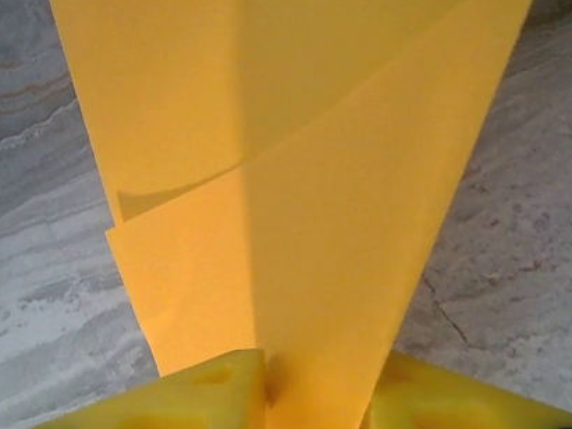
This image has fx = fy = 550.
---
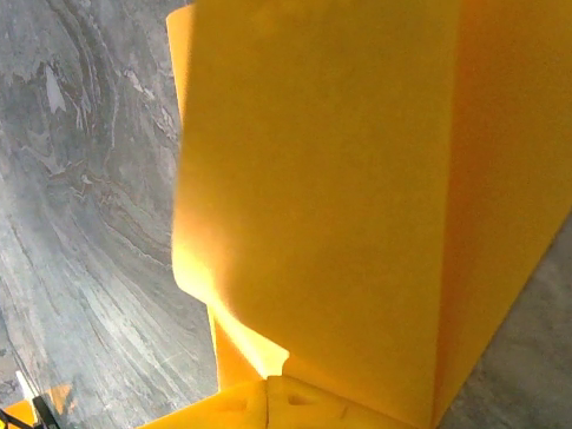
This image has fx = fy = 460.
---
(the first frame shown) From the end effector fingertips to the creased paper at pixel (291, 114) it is 2 in.
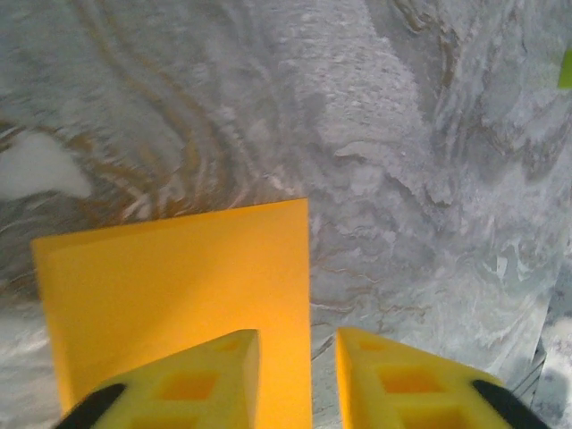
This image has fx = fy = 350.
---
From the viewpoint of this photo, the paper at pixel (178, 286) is 5 in away.
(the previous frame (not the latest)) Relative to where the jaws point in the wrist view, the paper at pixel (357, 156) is 2 in up.
